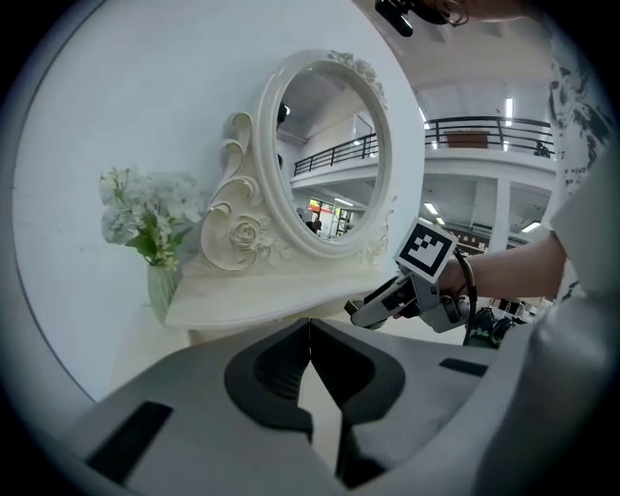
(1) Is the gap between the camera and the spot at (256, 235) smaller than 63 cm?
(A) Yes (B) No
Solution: (A) Yes
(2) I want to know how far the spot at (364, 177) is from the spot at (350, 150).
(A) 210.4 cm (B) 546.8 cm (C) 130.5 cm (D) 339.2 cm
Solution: (C) 130.5 cm
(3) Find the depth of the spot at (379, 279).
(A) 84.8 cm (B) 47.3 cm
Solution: (B) 47.3 cm
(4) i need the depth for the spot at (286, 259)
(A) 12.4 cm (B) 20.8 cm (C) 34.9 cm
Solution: (C) 34.9 cm
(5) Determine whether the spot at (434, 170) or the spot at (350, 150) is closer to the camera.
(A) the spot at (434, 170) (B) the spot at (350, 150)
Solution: (A) the spot at (434, 170)
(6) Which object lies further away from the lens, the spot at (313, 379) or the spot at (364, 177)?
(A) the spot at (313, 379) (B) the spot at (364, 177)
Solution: (B) the spot at (364, 177)
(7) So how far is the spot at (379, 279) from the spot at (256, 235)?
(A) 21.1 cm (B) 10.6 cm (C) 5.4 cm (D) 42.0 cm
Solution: (D) 42.0 cm
